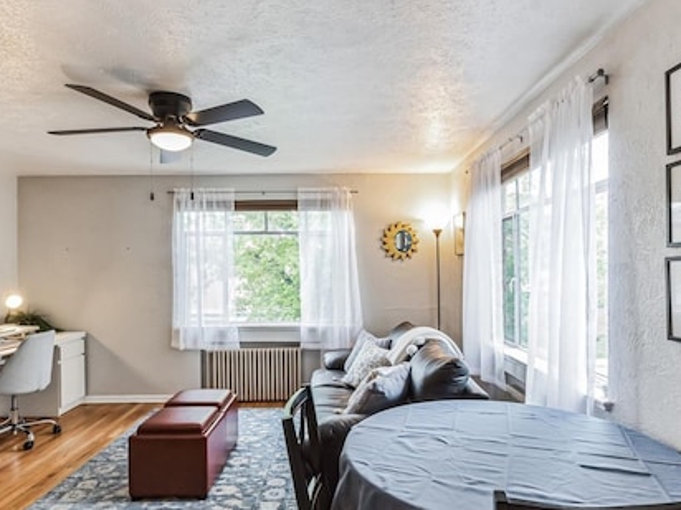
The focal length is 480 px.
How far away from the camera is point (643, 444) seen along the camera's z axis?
1746 mm

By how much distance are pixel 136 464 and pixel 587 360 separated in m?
2.59

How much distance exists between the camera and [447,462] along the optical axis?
154 cm

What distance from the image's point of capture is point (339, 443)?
247 cm

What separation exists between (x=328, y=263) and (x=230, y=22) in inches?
126

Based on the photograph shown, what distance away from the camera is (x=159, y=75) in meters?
2.62

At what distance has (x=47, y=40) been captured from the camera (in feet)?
7.36

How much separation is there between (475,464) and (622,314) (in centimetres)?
111

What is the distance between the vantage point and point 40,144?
400 cm

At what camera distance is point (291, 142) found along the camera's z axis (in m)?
4.06

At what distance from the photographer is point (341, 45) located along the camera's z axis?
234cm

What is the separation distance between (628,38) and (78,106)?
3.02 metres

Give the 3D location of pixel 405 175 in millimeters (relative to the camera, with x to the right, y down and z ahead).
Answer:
(706, -848, 5337)

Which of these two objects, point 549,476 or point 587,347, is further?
point 587,347

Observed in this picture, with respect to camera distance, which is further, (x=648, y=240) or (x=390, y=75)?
(x=390, y=75)

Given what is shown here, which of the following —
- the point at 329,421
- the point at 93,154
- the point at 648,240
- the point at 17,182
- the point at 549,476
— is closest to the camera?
the point at 549,476

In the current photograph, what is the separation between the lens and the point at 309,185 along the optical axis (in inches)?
208

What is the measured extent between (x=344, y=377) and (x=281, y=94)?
7.73ft

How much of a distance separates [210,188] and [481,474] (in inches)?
174

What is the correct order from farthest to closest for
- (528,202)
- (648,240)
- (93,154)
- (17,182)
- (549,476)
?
(17,182) → (93,154) → (528,202) → (648,240) → (549,476)

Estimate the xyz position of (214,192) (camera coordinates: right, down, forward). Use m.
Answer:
(-1.34, -0.65, 5.15)

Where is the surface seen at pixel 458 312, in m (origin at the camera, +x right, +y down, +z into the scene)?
(1.21, 0.61, 4.98)
